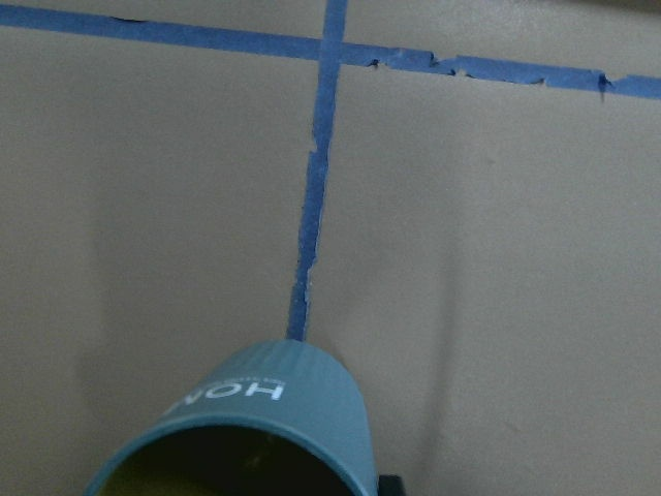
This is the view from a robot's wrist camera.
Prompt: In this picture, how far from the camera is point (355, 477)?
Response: About 116 mm

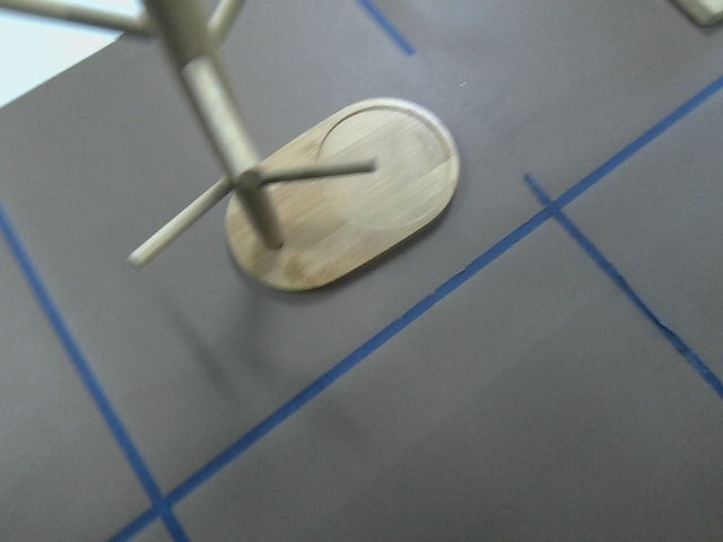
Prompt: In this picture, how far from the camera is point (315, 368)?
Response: About 429 mm

